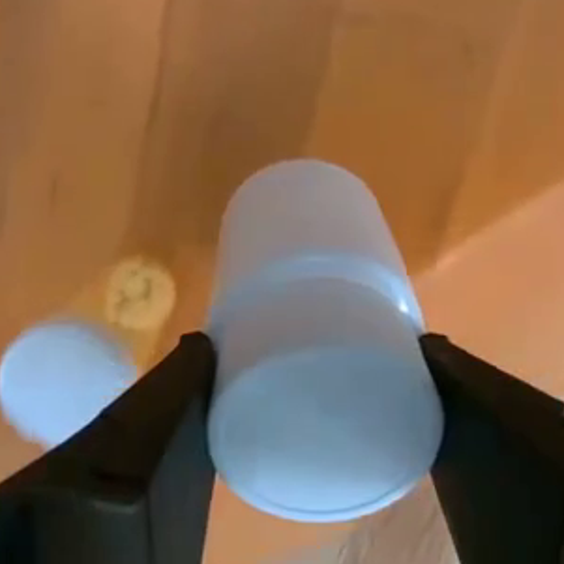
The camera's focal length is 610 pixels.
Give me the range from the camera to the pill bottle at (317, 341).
8 cm.
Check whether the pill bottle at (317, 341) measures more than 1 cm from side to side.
Yes.
